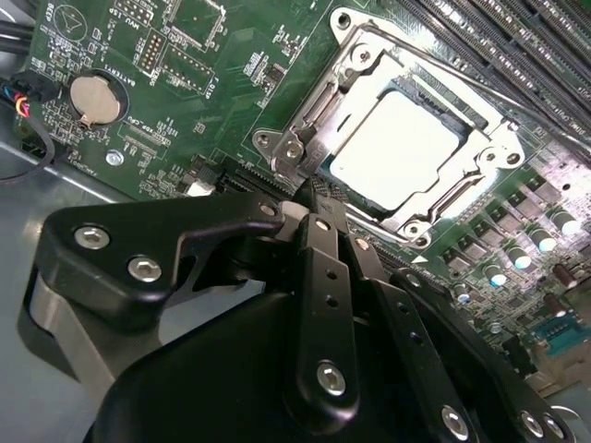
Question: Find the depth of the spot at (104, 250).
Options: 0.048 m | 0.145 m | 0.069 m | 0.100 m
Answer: 0.069 m

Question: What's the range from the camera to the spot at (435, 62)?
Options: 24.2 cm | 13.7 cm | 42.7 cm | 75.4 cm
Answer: 13.7 cm

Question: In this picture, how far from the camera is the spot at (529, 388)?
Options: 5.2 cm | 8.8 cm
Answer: 8.8 cm

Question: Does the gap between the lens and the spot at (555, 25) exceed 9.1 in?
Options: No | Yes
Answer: No

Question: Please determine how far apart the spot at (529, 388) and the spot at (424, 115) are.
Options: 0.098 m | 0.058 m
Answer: 0.098 m

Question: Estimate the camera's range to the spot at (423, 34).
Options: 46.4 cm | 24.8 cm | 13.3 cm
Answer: 13.3 cm

